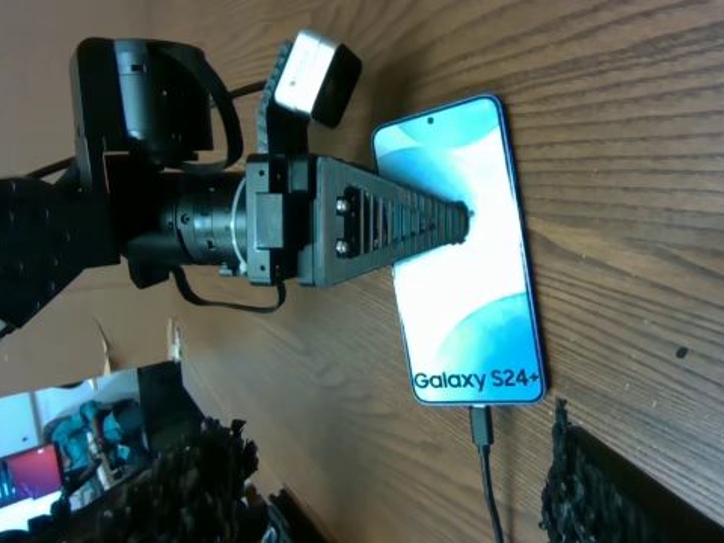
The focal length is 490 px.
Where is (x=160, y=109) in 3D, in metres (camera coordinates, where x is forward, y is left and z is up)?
(0.264, 0.105, 0.085)

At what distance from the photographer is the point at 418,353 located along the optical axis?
0.289 m

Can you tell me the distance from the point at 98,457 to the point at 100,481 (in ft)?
0.633

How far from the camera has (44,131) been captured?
71.1 cm

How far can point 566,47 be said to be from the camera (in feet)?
0.687

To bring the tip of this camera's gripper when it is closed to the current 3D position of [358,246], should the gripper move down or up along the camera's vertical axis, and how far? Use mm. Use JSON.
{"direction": "up", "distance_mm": 47}

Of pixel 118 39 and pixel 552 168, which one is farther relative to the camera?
pixel 118 39

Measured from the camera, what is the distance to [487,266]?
252 mm

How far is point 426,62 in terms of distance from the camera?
0.283 meters

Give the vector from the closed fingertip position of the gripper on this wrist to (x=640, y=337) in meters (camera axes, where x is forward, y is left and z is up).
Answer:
(0.106, -0.112, 0.006)

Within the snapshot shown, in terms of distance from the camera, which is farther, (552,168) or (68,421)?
(68,421)

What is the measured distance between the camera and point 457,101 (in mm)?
251

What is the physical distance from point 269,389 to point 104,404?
134.30 inches

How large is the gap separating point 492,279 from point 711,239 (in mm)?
102

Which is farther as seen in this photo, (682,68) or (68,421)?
(68,421)

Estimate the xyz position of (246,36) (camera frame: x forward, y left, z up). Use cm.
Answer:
(47.1, 10.8, 22.2)

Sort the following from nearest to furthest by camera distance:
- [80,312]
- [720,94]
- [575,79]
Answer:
[720,94] < [575,79] < [80,312]

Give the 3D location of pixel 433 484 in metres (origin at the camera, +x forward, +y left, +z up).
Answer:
(0.334, -0.050, -0.147)

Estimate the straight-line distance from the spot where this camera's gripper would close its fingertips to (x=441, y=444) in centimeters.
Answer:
24.4

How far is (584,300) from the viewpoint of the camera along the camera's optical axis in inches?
8.66

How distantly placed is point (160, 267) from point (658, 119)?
27.1 centimetres

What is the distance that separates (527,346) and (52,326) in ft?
2.489

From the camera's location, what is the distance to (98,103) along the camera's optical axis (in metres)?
0.255

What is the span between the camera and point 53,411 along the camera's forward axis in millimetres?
3318

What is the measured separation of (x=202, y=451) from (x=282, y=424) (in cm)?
47.9

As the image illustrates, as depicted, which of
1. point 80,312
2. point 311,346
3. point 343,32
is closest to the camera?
point 343,32

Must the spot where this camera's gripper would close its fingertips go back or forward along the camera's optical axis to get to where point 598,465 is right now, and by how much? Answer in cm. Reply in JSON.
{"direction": "back", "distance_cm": 2.2}
